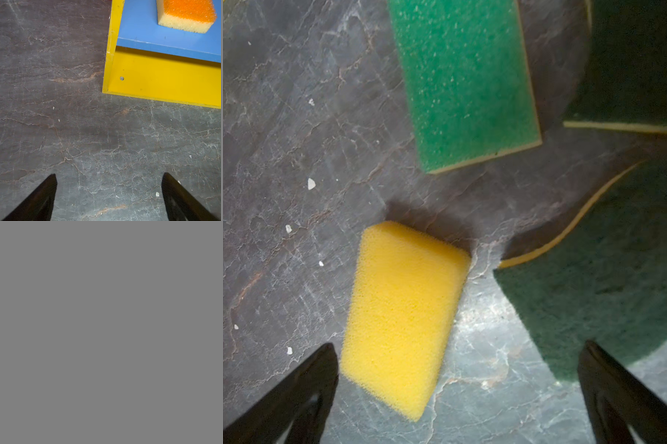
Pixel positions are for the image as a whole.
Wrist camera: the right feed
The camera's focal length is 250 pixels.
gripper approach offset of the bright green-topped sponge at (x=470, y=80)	0.09 meters.
